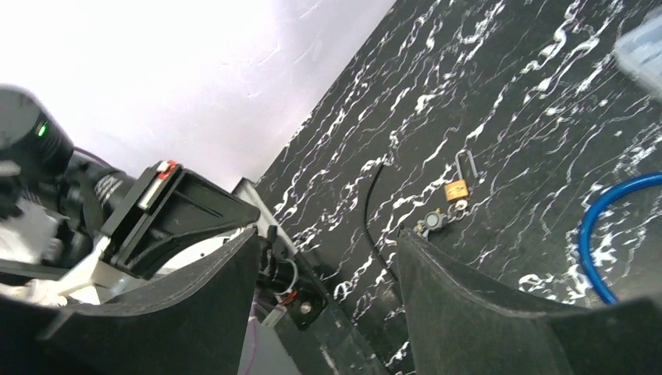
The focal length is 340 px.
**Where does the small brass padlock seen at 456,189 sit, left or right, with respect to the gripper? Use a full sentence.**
Measured against the claw, the small brass padlock seen at 456,189 lies right.

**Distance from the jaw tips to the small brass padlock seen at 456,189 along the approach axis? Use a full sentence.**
Projected onto the approach axis, the distance from the fingertips to the small brass padlock seen at 456,189 comes to 232 millimetres.

